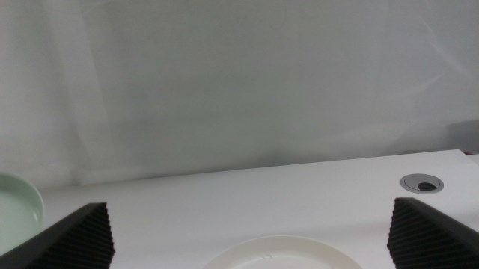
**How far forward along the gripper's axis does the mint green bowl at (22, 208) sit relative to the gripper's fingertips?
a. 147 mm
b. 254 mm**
b

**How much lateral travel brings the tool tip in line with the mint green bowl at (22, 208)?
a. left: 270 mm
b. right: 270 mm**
a

